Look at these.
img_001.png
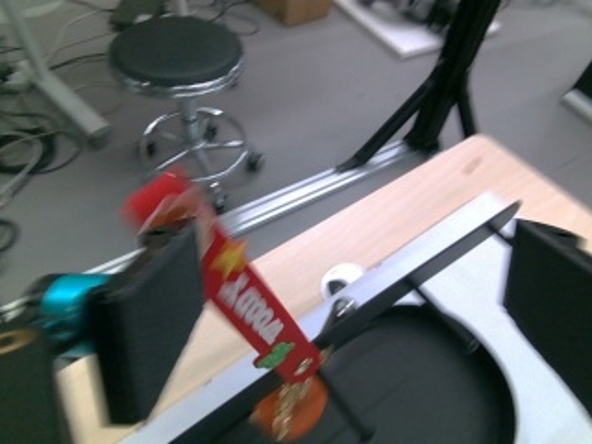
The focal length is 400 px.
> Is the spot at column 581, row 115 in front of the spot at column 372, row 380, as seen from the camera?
no
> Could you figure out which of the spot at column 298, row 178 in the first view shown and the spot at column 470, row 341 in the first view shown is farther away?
the spot at column 298, row 178 in the first view shown
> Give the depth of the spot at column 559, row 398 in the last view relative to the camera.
approximately 0.360 m
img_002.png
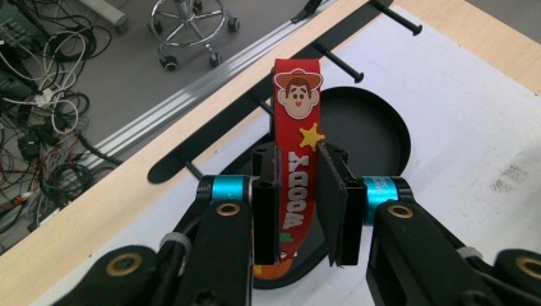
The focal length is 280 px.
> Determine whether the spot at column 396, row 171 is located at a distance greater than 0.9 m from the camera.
no
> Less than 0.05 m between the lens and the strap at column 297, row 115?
no
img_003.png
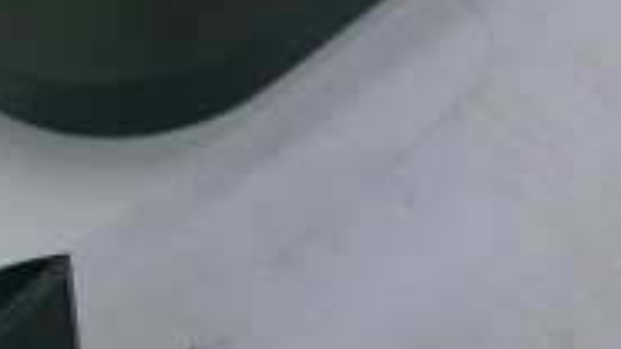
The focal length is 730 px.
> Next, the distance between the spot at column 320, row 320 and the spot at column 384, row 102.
approximately 0.085 m
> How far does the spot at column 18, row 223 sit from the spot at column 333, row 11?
approximately 0.127 m
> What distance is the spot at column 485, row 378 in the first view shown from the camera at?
approximately 0.352 m
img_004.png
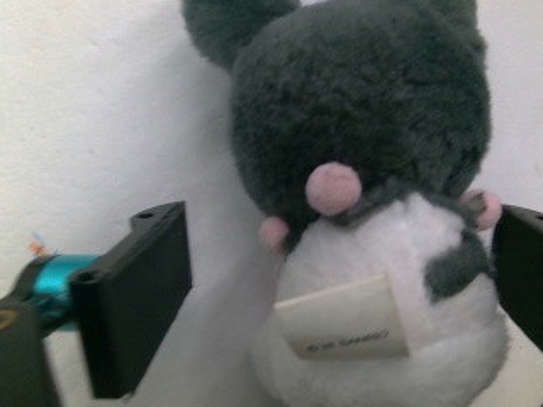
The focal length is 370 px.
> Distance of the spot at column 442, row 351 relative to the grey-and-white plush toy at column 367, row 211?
approximately 0.027 m
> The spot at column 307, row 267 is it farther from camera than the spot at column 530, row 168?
no
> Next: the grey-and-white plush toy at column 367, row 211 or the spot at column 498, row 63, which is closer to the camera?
the grey-and-white plush toy at column 367, row 211
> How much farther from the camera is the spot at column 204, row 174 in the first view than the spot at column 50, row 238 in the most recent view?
1.151 m
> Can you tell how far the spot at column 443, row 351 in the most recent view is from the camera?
approximately 0.060 m
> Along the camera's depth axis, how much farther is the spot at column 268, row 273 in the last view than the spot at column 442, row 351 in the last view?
approximately 0.057 m
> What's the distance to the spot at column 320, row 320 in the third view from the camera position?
approximately 0.218 m
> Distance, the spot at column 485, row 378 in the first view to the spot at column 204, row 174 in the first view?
approximately 1.061 m
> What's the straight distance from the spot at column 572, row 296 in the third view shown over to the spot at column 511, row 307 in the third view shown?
approximately 0.021 m
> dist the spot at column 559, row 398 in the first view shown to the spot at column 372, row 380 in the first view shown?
approximately 0.179 m
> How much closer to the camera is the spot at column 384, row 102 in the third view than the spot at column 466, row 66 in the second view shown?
0.168 m
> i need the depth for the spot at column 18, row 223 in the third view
approximately 0.226 m
